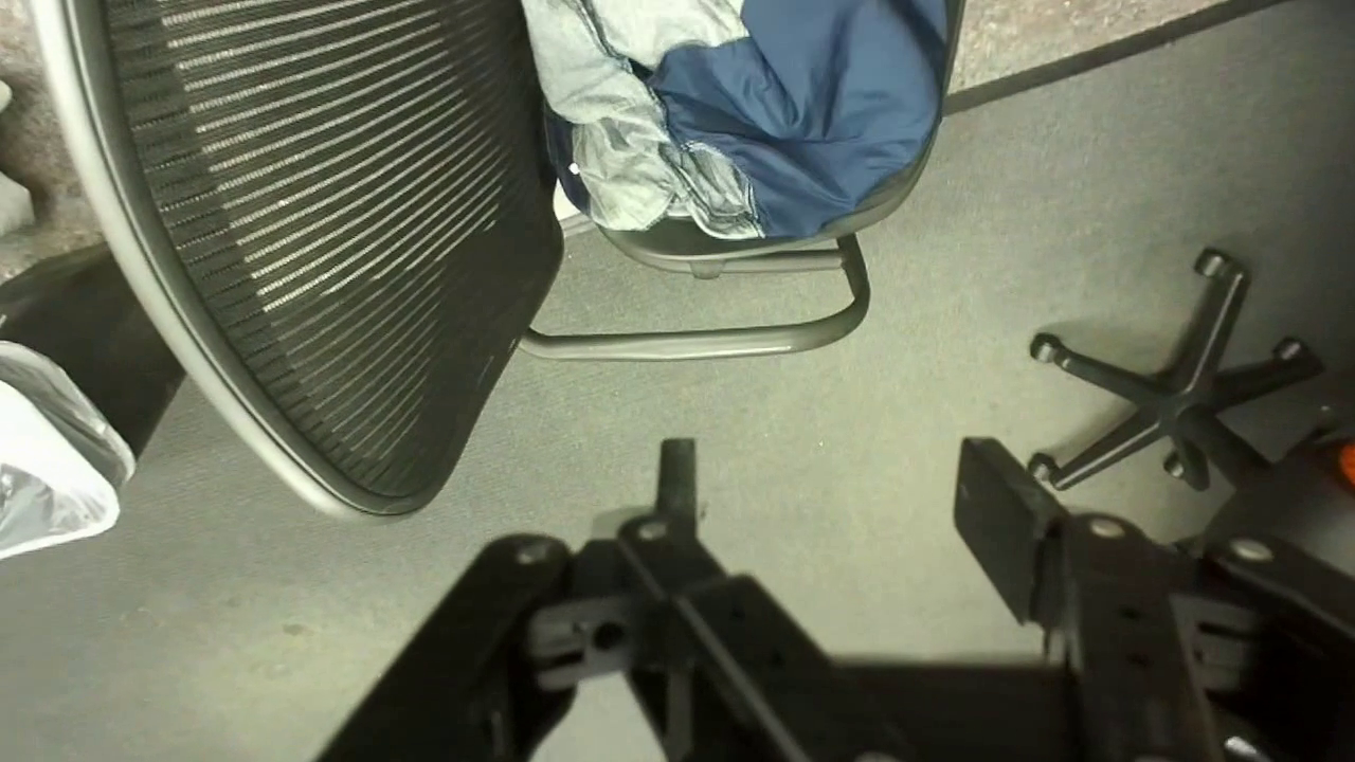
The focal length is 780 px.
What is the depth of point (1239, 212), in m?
1.492
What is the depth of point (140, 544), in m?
1.794
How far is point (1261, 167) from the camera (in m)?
1.444
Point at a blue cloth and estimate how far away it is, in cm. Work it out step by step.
Position in the image: (807, 98)
Endpoints: (666, 118), (937, 118)
Apparent span = 937 − 666 = 271 px
Physical span ≈ 26.4 cm
Depth = focal length × physical span ÷ apparent span = 780 × 26.4 ÷ 271 = 76.0 cm
